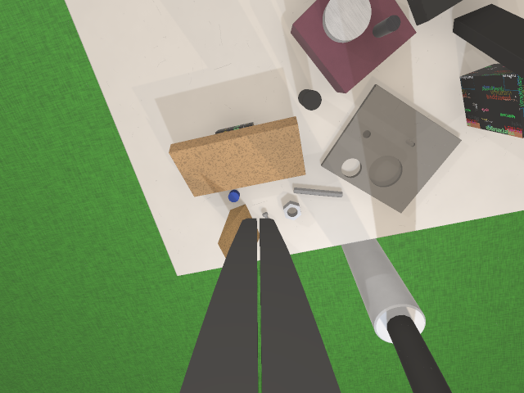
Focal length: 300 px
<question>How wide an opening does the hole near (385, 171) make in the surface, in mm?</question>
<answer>About 49 mm</answer>
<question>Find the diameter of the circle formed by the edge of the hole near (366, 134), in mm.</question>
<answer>About 11 mm</answer>
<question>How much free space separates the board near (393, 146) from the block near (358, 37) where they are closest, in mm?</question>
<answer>About 27 mm</answer>
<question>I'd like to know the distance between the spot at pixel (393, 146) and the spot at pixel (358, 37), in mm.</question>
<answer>About 165 mm</answer>
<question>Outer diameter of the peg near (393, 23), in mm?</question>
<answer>About 14 mm</answer>
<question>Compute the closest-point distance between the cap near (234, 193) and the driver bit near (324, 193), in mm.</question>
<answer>About 86 mm</answer>
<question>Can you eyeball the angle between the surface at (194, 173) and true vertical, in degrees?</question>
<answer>About 63°</answer>
